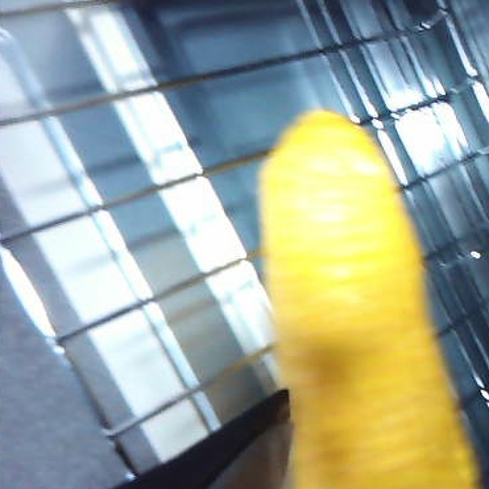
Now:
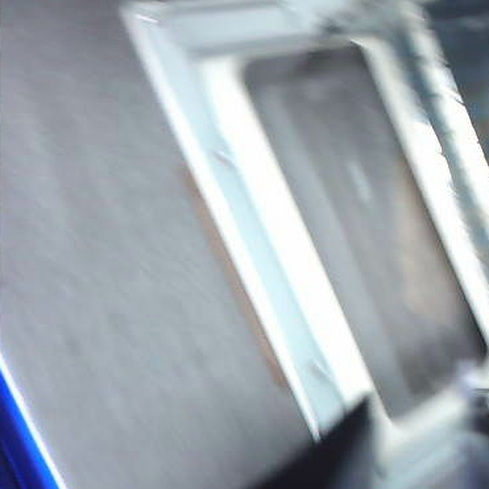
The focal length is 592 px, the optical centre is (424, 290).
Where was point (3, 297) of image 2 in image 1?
out of view
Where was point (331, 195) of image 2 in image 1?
out of view
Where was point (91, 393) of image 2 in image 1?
out of view
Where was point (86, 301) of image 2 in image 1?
out of view
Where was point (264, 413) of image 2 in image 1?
out of view
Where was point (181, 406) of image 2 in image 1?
out of view
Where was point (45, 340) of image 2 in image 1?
out of view
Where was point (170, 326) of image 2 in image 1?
out of view
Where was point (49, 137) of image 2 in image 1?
out of view
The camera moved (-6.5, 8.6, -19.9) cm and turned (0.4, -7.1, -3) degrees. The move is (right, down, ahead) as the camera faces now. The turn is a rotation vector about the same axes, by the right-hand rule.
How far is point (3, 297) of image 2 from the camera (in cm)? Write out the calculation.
Same point in image 1: out of view, so can't triangulate
Depth by eye ≈ 27.5 cm
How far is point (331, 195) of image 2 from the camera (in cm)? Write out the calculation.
Same point in image 1: out of view, so can't triangulate
Depth by eye ≈ 37.3 cm
